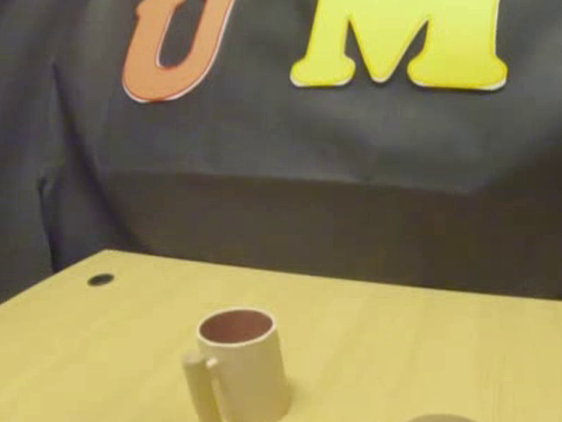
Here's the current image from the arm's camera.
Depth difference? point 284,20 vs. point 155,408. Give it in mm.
304
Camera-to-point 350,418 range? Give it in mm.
366
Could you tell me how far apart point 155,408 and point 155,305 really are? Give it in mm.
252
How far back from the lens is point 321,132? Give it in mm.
687
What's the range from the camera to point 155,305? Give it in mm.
649
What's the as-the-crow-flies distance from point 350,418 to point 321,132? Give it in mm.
467
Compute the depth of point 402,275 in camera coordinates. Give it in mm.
666
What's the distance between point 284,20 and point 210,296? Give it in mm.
496
